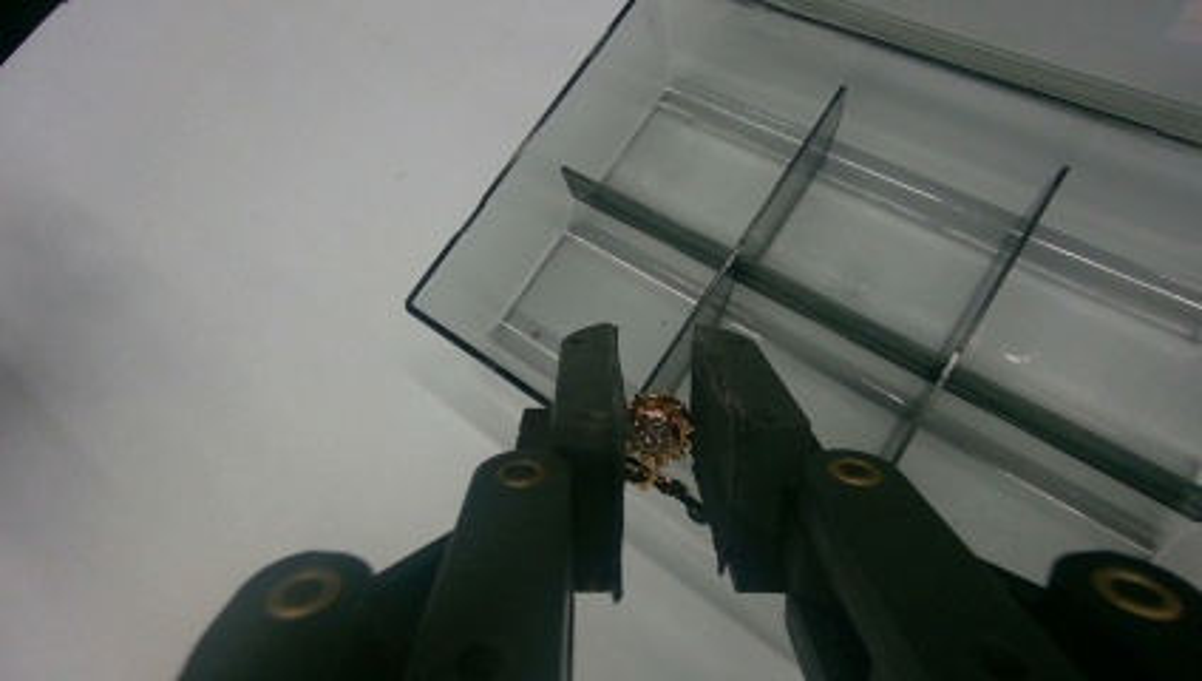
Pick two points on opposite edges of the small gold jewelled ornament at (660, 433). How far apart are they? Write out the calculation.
Actual span ~ 1.2 cm
Edges: (660, 395), (660, 475)
Apparent span = 475 - 395 = 80 px
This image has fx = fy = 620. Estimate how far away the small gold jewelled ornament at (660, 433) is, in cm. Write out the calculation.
Distance = focal length * actual span / apparent span = 620 * 1.2 / 80 = 9.3 cm
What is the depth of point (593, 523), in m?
0.07
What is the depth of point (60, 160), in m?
0.28
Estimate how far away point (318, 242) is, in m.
0.23
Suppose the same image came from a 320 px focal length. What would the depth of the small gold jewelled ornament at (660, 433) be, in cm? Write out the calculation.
Distance = focal length * actual span / apparent span = 320 * 1.2 / 80 = 4.8 cm
